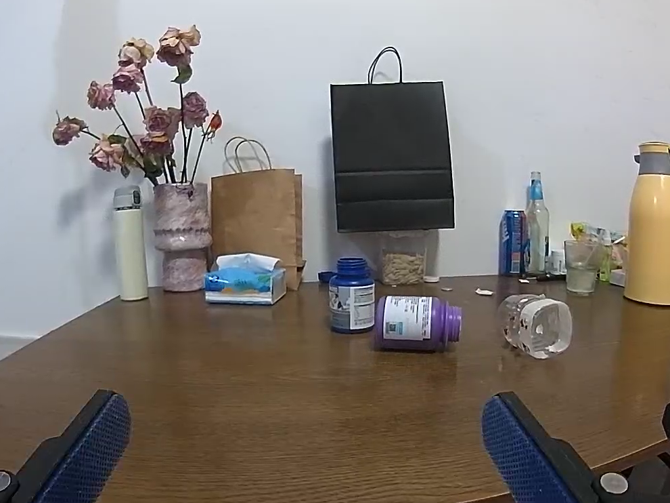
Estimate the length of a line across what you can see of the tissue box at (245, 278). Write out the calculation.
Physical span: about 15.2 cm
Opposite edges: (205, 277), (285, 280)
Apparent span = sqrt((285 - 205)^2 + (280 - 277)^2) = 80 px
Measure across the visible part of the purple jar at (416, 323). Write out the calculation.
Physical span: about 6.2 cm
Opposite edges: (416, 349), (418, 296)
Apparent span = sqrt((418 - 416)^2 + (349 - 296)^2) = 53 px
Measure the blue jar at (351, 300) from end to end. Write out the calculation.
Physical span: about 10.4 cm
Opposite edges: (351, 257), (351, 333)
Apparent span = 333 - 257 = 76 px
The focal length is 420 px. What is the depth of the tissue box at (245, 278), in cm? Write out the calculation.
Distance from the camera = focal length * physical span / apparent span = 420 * 15.2 / 80 = 79.8 cm
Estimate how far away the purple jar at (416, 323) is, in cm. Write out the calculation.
Distance from the camera = focal length * physical span / apparent span = 420 * 6.2 / 53 = 49.1 cm
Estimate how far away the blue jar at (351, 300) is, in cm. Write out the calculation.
Distance from the camera = focal length * physical span / apparent span = 420 * 10.4 / 76 = 57.5 cm
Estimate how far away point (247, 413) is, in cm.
35.2
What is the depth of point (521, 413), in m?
0.093
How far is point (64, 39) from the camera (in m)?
0.913
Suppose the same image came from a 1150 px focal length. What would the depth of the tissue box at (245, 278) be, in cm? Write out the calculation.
Distance from the camera = focal length * physical span / apparent span = 1150 * 15.2 / 80 = 218.5 cm
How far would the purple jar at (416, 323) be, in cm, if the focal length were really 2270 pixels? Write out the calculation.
Distance from the camera = focal length * physical span / apparent span = 2270 * 6.2 / 53 = 265.5 cm
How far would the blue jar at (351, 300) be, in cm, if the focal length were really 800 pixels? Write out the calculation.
Distance from the camera = focal length * physical span / apparent span = 800 * 10.4 / 76 = 109.5 cm
